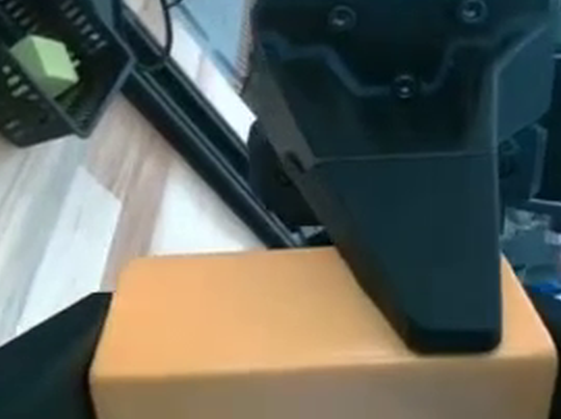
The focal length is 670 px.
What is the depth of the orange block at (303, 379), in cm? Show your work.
Real size ≈ 6.0 cm
Endpoints: (92, 387), (555, 371)
Apparent size = √((555 − 92)² + (387 − 371)²) = 463 px
Depth = focal length × real size / apparent size = 670 × 6.0 / 463 = 8.7 cm
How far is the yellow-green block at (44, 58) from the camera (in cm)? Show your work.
Real size ≈ 3.9 cm
Endpoints: (27, 37), (67, 87)
Apparent size = √((67 − 27)² + (87 − 37)²) = 64 px
Depth = focal length × real size / apparent size = 670 × 3.9 / 64 = 40.8 cm
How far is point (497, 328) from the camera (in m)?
0.085
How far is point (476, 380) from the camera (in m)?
0.087
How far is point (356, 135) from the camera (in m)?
0.118
